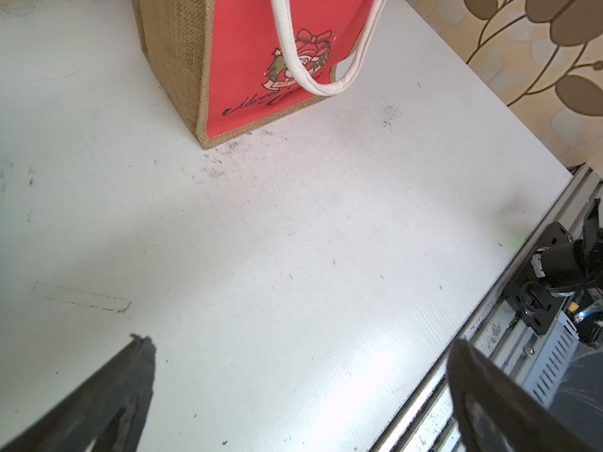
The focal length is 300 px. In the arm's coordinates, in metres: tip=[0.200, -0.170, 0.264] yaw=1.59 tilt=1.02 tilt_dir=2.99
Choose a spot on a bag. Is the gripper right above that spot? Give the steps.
Bag: at (254, 9)
Where the gripper would land: (236, 366)
Error right in the image ≈ -0.029 m (as if seen from straight overhead; perspective puts the point's pixel right of the landing spot)
Error up in the image ≈ 0.271 m
Image right, in the arm's axes = (cos(yaw), sin(yaw)) = (cos(1.59), sin(1.59)) = (-0.019, 1.000)
Image up, in the arm's axes = (-sin(yaw), cos(yaw)) = (-1.000, -0.019)
Move = error right * image right + error up * image up = -0.029 * (-0.019, 1.000) + 0.271 * (-1.000, -0.019) = (-0.270, -0.034) m
Goal = tip + move = (0.200, -0.170) + (-0.270, -0.034) = (-0.070, -0.204) m
Distance to move = sqrt((-0.270)^2 + (-0.034)^2) = 0.272 m
Lined up (within 0.02 m)? 0.272 >= 0.02, so no
